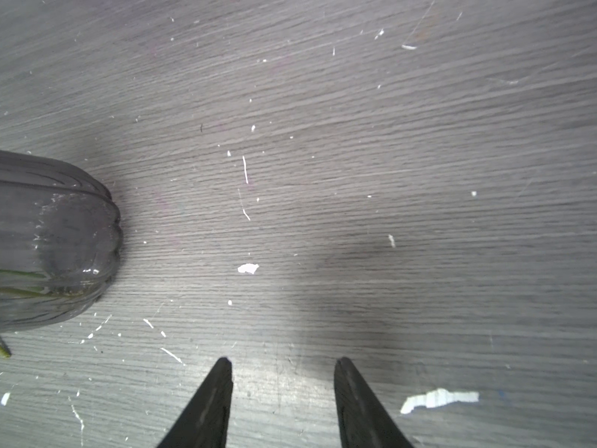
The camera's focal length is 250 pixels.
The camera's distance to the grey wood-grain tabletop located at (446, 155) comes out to 12.8 cm.
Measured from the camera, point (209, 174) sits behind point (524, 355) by 4.7 cm.
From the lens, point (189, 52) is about 17.4 cm away.
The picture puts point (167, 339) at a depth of 15.6 cm.
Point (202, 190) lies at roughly 16.0 cm from the camera.
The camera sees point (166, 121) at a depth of 17.3 cm.
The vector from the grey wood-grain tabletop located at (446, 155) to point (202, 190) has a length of 14.0 cm.
